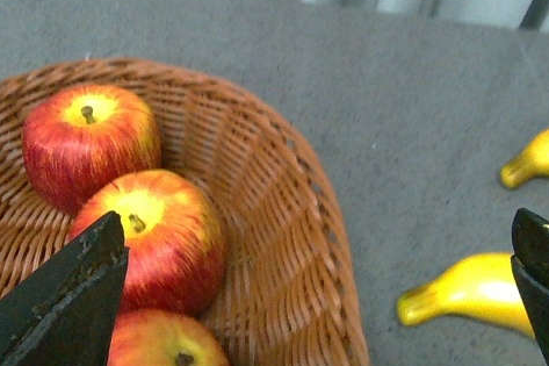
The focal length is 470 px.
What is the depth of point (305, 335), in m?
0.20
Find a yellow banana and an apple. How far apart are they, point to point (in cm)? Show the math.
Yellow banana: at (478, 289), depth ≈ 24.5 cm
Apple: at (91, 135), depth ≈ 23.1 cm
Difference in the image plane ≈ 21.7 cm
Depth difference = 24.5 − 23.1 = 1.4 cm
Straight-line distance = √(difference in the image plane² + depth difference²) = √(21.7² + 1.4²) = 21.7 cm
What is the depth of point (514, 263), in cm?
9.8
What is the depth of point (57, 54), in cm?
40.6
